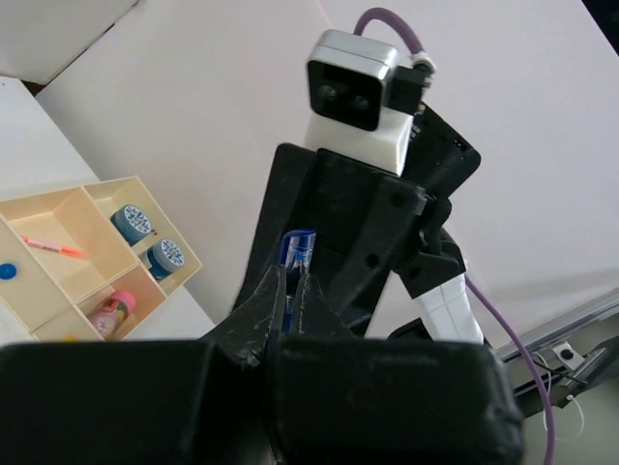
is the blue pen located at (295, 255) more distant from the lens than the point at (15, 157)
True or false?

False

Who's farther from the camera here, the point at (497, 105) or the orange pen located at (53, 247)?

The point at (497, 105)

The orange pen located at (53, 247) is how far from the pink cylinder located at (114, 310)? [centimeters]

About 13.5 centimeters

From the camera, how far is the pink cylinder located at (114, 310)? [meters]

About 0.542 meters

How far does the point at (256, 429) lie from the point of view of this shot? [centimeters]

About 6.6 centimeters

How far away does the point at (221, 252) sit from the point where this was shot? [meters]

About 0.851 meters

